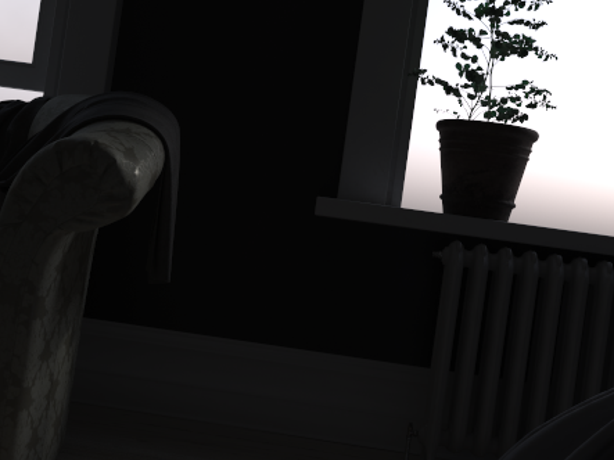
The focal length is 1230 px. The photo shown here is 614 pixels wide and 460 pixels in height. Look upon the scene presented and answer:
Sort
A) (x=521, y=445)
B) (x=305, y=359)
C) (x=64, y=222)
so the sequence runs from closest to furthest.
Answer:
(x=521, y=445)
(x=64, y=222)
(x=305, y=359)

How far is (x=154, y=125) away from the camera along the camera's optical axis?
11.3 feet

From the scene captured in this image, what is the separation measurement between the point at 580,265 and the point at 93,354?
6.08ft

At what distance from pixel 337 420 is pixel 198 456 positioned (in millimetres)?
828

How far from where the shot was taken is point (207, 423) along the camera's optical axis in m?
4.70

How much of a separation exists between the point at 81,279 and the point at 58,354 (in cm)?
25

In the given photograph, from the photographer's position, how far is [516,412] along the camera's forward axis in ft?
14.3

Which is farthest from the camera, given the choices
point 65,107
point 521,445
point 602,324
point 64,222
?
point 602,324

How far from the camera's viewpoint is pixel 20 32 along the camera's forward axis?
15.6 feet

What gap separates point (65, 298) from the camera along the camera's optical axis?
132 inches

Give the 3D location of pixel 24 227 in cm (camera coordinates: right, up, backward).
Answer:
(-72, 0, -309)

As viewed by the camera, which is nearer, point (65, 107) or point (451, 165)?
point (65, 107)

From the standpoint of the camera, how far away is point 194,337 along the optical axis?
187 inches

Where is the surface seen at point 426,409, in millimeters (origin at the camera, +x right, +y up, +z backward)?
(432, -656, -4562)

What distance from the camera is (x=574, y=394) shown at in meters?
4.58

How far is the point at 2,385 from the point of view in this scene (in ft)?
10.1

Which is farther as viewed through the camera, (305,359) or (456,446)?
(305,359)

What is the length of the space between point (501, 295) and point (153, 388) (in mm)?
1374

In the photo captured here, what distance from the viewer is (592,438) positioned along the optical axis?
2.01m

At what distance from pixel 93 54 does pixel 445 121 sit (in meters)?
1.35

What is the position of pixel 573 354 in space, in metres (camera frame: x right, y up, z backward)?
(0.92, -0.43, -4.36)

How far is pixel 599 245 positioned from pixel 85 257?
1913mm
